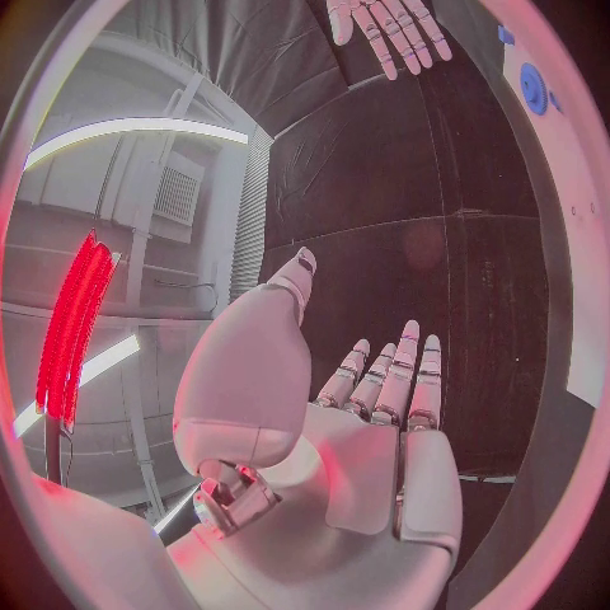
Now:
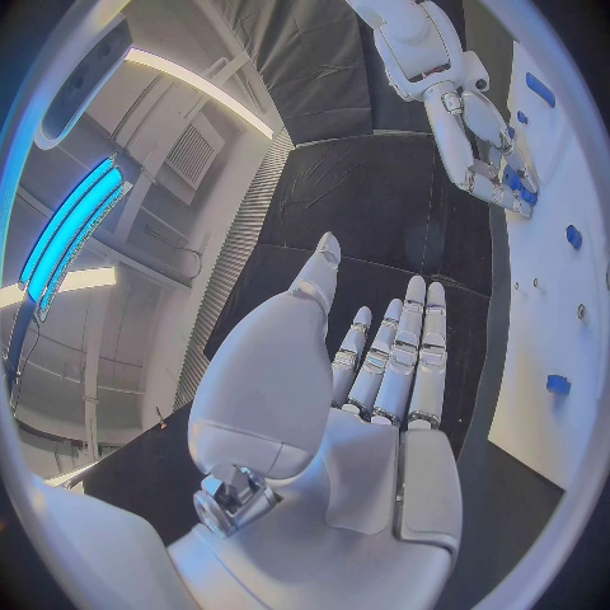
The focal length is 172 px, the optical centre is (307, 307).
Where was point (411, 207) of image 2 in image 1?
[413, 148]
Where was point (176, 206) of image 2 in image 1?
[176, 250]
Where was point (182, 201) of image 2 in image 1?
[181, 242]
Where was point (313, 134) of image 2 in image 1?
[288, 118]
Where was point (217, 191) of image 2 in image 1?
[212, 217]
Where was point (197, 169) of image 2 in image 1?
[186, 206]
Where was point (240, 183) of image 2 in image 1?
[232, 199]
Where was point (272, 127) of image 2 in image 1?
[245, 131]
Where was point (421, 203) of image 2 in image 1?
[422, 140]
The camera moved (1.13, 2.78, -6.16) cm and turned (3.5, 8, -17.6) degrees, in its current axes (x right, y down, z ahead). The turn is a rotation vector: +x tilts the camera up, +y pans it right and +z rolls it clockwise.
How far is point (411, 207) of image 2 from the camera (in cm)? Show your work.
In image 1: (413, 148)
Lens distortion: too large to triangulate
Depth ~ 71.6 cm
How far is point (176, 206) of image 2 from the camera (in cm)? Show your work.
In image 1: (176, 250)
Lens distortion: too large to triangulate
Depth ~ 147.1 cm
